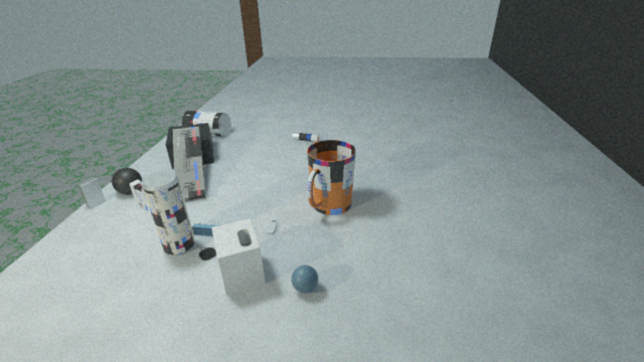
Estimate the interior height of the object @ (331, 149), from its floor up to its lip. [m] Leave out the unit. 0.115
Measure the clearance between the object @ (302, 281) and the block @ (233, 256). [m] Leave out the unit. 0.042
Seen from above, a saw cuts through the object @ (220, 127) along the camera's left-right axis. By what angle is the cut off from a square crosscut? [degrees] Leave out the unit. 75
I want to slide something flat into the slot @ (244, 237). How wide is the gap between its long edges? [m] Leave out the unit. 0.018
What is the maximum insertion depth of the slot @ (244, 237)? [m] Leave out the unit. 0.028
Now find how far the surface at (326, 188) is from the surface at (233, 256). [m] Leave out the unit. 0.222
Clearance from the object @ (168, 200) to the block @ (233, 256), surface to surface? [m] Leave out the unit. 0.064
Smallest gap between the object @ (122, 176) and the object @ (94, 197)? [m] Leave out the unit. 0.020
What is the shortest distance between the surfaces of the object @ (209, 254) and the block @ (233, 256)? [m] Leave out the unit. 0.018
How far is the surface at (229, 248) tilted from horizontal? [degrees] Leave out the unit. 1
